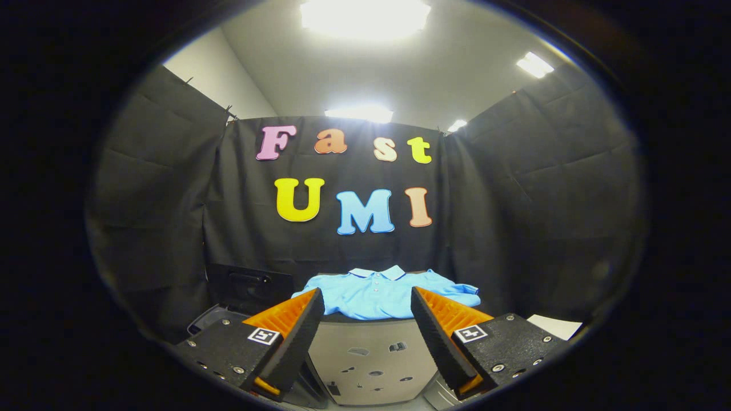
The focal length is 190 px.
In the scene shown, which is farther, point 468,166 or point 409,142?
point 409,142

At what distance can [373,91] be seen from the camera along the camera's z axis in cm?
249.6

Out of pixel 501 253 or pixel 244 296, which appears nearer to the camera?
pixel 244 296

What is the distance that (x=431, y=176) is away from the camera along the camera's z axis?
130.5cm

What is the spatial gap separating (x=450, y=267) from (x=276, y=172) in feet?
4.391

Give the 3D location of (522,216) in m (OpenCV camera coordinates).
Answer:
(0.715, 0.017, 0.676)

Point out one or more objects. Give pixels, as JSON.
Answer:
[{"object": "grey cabinet-like stand", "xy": [372, 357]}, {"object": "washing machine", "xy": [214, 319]}]

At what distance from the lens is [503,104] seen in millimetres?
708

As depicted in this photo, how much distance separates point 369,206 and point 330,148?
556mm

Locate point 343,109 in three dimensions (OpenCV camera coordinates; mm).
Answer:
(-527, -2237, 2987)

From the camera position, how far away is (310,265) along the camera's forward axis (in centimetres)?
103.9

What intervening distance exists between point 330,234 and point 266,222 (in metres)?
0.407

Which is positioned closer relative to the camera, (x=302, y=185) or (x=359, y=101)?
(x=302, y=185)

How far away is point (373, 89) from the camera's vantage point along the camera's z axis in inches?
95.70

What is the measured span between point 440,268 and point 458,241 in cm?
23.7

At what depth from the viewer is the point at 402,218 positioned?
1.180 metres

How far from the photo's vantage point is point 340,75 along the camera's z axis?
2055mm

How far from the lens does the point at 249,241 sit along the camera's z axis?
940 millimetres
